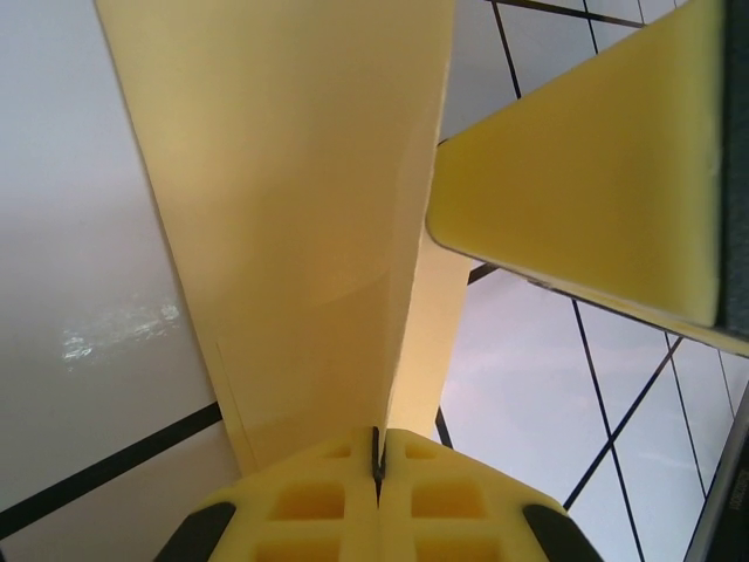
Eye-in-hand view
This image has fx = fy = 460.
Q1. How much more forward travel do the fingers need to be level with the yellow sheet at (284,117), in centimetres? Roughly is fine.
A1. 4

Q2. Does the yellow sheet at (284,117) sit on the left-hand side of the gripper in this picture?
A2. yes

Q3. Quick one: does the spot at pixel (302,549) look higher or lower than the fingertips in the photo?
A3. lower

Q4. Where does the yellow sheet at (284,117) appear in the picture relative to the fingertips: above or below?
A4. above

